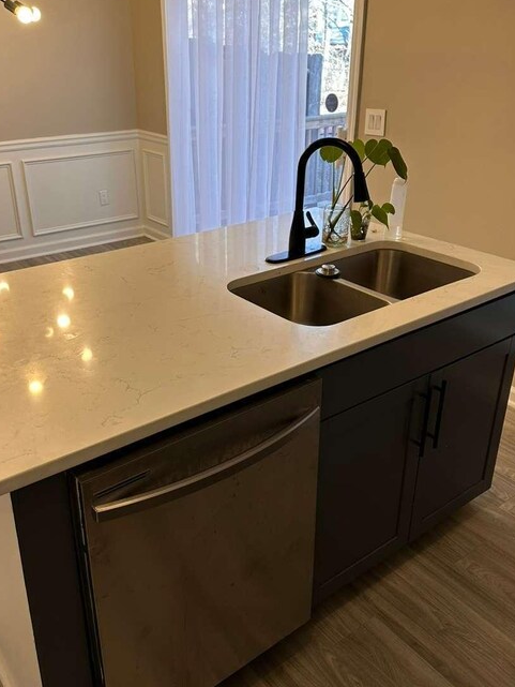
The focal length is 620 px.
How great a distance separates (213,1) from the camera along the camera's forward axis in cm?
371

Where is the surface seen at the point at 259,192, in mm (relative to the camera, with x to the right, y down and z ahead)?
(13, -947, 3833)

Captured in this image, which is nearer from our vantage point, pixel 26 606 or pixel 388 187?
pixel 26 606

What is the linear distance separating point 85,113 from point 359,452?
399 cm

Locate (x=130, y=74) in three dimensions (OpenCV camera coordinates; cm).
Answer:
(-101, -213, 477)

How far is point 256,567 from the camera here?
1495mm

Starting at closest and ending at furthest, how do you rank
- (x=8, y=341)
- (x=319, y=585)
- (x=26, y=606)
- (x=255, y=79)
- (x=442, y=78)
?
1. (x=26, y=606)
2. (x=8, y=341)
3. (x=319, y=585)
4. (x=442, y=78)
5. (x=255, y=79)

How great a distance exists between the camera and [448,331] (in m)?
1.70

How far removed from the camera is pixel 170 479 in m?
1.21

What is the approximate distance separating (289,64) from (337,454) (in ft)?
8.51

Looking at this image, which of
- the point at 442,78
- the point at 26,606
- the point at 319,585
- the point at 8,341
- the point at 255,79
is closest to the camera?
the point at 26,606

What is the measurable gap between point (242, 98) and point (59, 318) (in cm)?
263

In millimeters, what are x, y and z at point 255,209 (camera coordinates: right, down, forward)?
(-15, -849, 3879)

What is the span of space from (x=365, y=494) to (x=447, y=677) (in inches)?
20.7

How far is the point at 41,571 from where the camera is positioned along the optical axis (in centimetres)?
114

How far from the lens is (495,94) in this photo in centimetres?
263

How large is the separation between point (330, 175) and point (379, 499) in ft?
8.01

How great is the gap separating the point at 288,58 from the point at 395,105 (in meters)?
0.77

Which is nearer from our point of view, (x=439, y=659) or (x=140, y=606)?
(x=140, y=606)

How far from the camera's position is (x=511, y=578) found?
2037 mm

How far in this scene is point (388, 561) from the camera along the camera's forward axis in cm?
207

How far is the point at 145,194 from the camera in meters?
5.13

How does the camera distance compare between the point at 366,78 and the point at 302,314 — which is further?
the point at 366,78
